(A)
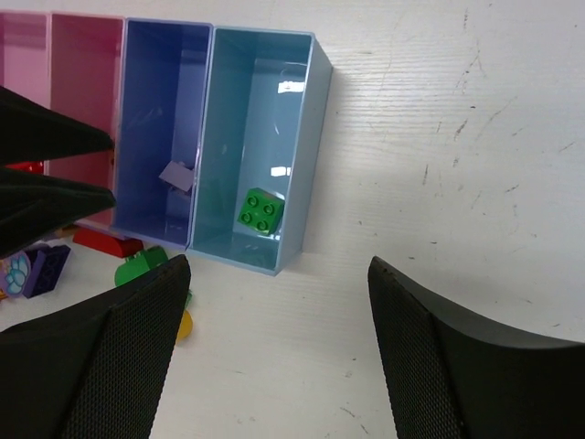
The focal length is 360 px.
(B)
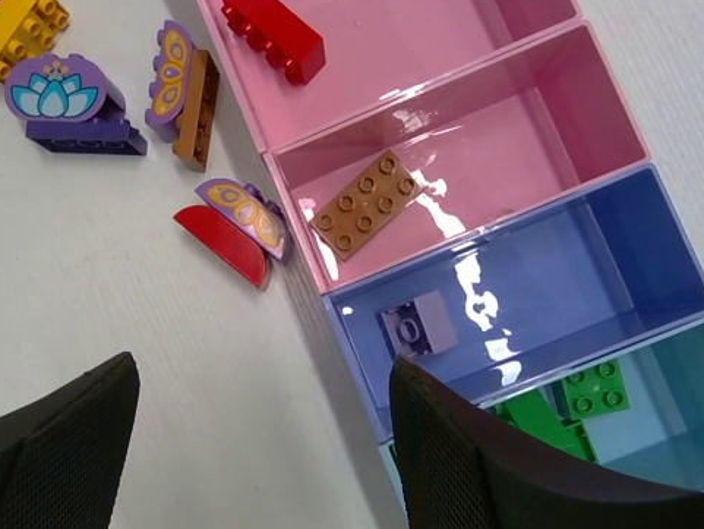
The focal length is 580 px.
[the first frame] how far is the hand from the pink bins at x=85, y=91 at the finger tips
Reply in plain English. Estimated at 297 millimeters.
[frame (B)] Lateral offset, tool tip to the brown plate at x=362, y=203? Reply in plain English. I'd say 50 millimeters right.
